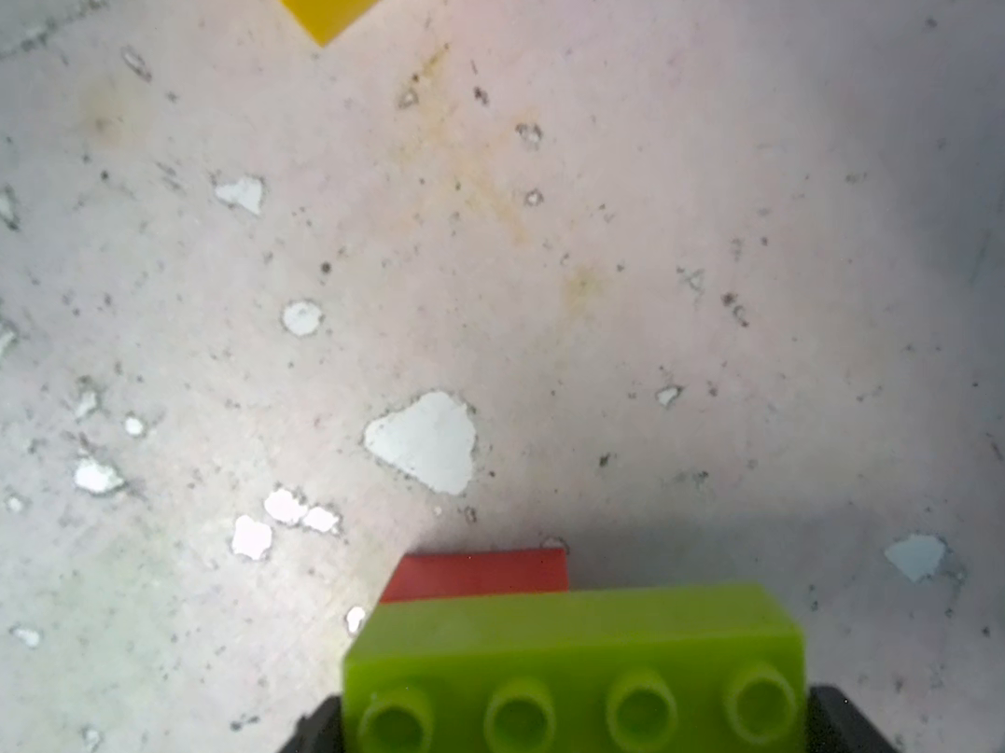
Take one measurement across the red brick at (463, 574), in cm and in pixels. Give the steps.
Physical size ~ 3.2 cm
Opposite edges: (389, 580), (566, 567)
Size in the image = sqrt((566 - 389)**2 + (580 - 567)**2) = 177 px
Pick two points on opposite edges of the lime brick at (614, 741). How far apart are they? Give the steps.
Physical size ~ 6.3 cm
Opposite edges: (345, 741), (807, 741)
Size in the image = 807 - 345 = 462 px
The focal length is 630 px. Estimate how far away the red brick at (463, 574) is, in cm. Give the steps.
Depth = focal length * physical size / size in the image = 630 * 3.2 / 177 = 11.4 cm
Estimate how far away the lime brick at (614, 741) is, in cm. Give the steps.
Depth = focal length * physical size / size in the image = 630 * 6.3 / 462 = 8.6 cm
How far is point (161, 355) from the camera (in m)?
0.118
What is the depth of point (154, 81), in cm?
11.6
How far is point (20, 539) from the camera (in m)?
0.119
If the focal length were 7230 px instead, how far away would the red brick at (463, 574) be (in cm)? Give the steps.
Depth = focal length * physical size / size in the image = 7230 * 3.2 / 177 = 130.7 cm
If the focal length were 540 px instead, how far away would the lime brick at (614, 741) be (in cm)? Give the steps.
Depth = focal length * physical size / size in the image = 540 * 6.3 / 462 = 7.4 cm
